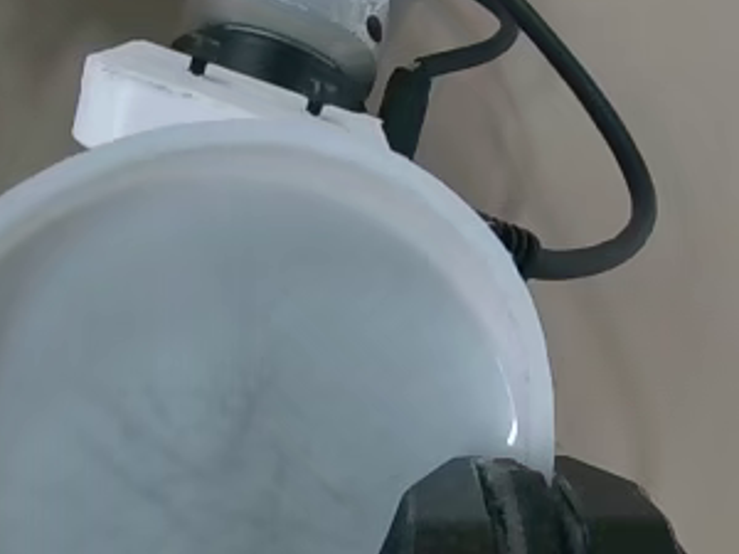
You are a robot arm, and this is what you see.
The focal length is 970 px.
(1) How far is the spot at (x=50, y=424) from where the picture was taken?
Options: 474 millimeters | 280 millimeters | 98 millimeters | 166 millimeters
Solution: 98 millimeters
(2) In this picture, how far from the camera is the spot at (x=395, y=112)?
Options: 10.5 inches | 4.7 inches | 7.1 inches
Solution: 10.5 inches
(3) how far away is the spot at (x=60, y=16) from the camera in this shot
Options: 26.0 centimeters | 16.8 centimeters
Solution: 26.0 centimeters
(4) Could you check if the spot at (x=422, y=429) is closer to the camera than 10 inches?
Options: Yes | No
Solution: Yes
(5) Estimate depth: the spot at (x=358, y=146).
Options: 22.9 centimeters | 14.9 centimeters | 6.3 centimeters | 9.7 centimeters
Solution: 9.7 centimeters
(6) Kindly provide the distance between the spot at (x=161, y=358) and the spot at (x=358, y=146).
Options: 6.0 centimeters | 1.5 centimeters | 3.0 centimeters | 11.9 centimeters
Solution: 3.0 centimeters
